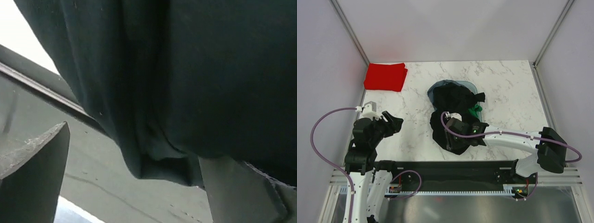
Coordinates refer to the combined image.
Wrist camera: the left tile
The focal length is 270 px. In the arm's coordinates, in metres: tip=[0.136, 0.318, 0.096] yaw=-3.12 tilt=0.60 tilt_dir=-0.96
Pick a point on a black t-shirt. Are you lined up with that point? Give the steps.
Black t-shirt: at (226, 30)
Where the gripper would land if it went straight down: (169, 82)
Offset right in the image ≈ 0.045 m
Offset up in the image ≈ 0.061 m
Image right, in the arm's axes = (cos(yaw), sin(yaw)) = (cos(-3.12), sin(-3.12)) = (-1.000, -0.022)
Image up, in the arm's axes = (-sin(yaw), cos(yaw)) = (0.022, -1.000)
Move = offset right · image right + offset up · image up = 0.045 · (-1.000, -0.022) + 0.061 · (0.022, -1.000) = (-0.044, -0.062) m
New position = tip + move = (0.136, 0.318) + (-0.044, -0.062) = (0.092, 0.256) m
Distance to move = √((-0.044)² + (-0.062)²) = 0.076 m
Lined up (within 0.02 m)? 0.076 ≥ 0.02, so no
